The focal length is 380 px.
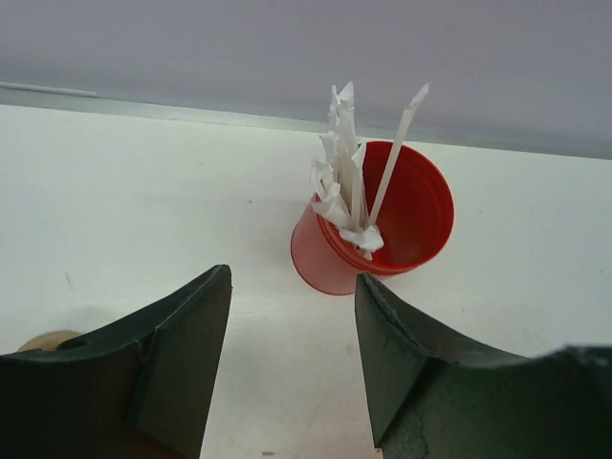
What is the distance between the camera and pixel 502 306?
17.65 inches

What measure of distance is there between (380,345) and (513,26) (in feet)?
1.236

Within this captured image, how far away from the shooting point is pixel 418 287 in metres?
0.435

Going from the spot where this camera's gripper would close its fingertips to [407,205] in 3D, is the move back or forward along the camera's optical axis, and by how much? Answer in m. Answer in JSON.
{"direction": "forward", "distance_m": 0.203}

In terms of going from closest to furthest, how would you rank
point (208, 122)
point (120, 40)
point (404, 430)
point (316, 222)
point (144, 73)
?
1. point (404, 430)
2. point (316, 222)
3. point (120, 40)
4. point (144, 73)
5. point (208, 122)

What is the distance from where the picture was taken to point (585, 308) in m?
0.469

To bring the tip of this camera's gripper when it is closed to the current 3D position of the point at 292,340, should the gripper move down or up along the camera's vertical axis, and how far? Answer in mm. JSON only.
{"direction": "down", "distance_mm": 95}

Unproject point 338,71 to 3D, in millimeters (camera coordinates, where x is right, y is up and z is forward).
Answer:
(38, 178, 410)

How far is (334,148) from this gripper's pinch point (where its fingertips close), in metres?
0.096

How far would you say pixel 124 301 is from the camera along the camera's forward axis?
0.373 m

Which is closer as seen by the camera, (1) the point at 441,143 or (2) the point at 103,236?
(2) the point at 103,236

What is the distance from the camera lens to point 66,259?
37.5 cm

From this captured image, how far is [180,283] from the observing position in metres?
0.388

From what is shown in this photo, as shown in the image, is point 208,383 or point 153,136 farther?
point 153,136

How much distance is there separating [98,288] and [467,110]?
1.557 ft

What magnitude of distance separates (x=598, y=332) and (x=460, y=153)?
281 mm

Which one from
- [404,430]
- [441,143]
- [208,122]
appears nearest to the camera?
[404,430]

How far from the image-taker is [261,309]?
39.6cm

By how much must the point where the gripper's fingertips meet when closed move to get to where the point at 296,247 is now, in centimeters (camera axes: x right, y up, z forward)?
(-0.2, 0.3, 23.9)

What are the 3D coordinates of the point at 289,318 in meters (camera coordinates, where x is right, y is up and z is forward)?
(-0.016, -0.090, 0.398)

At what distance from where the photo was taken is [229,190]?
0.427 m

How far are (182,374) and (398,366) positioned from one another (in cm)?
5.4

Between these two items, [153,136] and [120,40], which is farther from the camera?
[153,136]

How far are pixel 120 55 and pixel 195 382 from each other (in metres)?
0.390

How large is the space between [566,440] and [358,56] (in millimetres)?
409

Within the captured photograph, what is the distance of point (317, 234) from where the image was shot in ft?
0.997

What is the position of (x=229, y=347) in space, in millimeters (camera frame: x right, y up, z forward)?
(-76, -115, 379)
